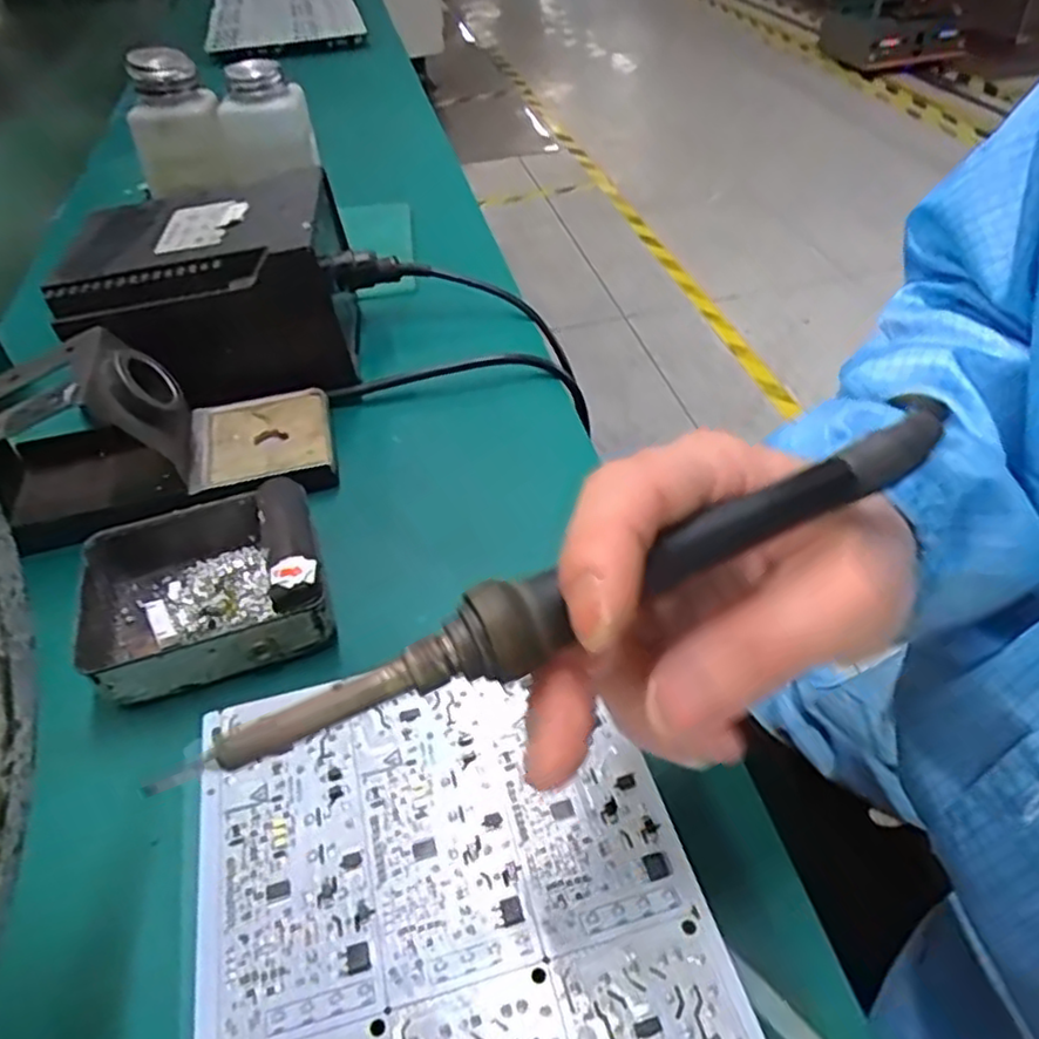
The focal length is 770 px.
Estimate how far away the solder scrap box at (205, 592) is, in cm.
31.9
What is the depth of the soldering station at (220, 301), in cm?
43.7
